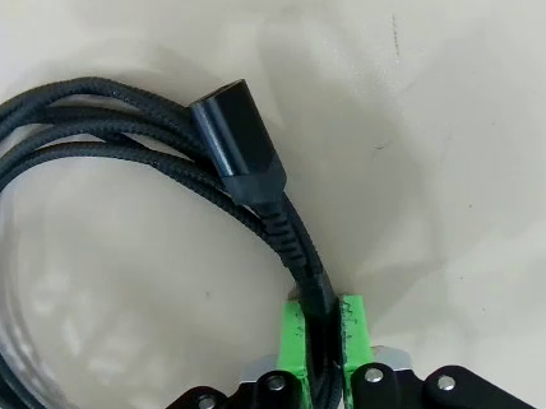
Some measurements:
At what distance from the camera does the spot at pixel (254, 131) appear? about 11.5 cm
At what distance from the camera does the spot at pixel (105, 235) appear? about 14.9 cm
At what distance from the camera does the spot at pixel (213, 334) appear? about 16.2 cm
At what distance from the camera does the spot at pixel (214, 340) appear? about 16.3 cm
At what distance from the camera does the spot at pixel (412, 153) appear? about 13.9 cm
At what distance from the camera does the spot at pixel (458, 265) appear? about 15.3 cm
